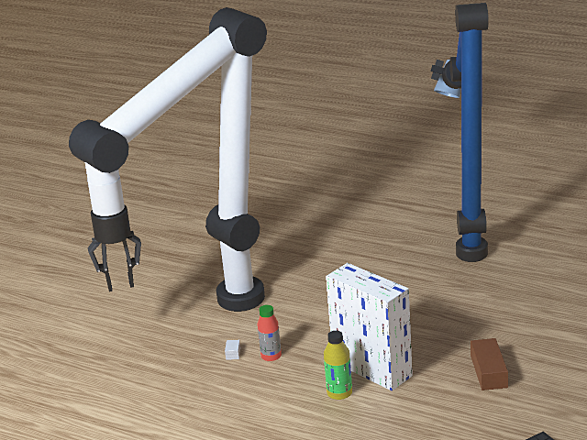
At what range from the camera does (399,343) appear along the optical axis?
8.143ft

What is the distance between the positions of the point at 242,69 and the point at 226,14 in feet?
0.391

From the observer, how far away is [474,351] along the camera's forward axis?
8.337 ft

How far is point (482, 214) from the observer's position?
9.470 ft

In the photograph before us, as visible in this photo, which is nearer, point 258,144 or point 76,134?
point 76,134

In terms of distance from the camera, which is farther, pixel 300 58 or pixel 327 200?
pixel 300 58

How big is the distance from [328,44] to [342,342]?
198.0cm

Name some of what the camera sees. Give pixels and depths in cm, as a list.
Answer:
- block [489,364]: 249.9 cm
- bottle [337,367]: 246.5 cm

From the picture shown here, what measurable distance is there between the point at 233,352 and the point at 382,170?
3.029 feet

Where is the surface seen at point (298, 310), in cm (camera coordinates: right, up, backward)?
(1.1, -20.6, -280.6)

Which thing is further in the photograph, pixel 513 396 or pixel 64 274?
pixel 64 274

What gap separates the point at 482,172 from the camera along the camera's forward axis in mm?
3324

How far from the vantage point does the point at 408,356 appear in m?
2.520

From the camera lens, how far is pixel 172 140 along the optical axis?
12.018 feet

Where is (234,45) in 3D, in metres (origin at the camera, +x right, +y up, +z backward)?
(-0.122, 0.361, -2.549)

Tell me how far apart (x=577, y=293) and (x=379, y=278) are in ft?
1.795

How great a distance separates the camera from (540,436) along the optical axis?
232.7cm

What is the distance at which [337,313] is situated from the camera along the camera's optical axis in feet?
8.328
